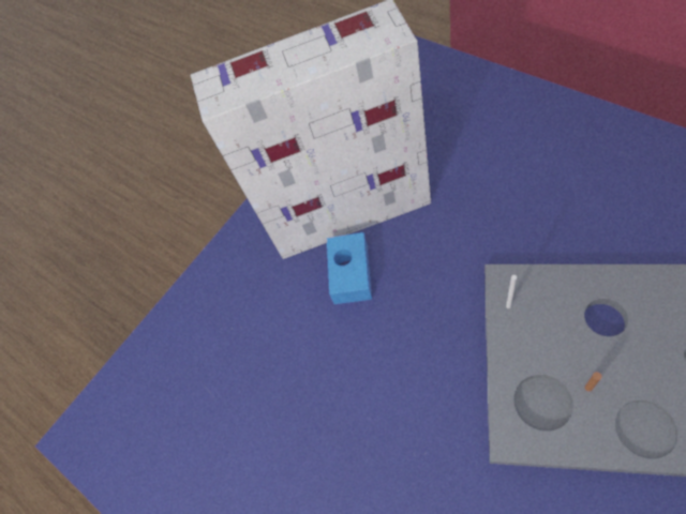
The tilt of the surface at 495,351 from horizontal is 0°.
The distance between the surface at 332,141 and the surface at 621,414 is 35 centimetres.
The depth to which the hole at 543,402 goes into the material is 1 centimetre.
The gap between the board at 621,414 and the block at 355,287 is 12 centimetres.
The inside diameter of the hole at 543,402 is 5 centimetres.
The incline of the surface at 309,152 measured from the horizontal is 90°.
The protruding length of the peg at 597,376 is 4 centimetres.
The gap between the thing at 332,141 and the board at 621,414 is 10 centimetres.
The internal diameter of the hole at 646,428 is 5 centimetres.
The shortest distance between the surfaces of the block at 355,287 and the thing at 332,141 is 1 centimetre.
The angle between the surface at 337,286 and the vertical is 89°.
